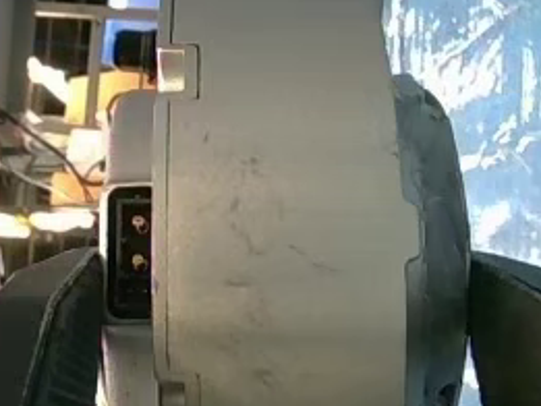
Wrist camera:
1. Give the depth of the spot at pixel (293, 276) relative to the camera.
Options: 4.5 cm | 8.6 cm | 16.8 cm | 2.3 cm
8.6 cm
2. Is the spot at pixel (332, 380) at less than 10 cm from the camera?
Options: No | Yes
Yes
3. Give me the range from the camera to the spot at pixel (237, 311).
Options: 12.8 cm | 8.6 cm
8.6 cm
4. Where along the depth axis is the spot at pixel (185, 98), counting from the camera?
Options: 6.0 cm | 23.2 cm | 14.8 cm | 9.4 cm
9.4 cm
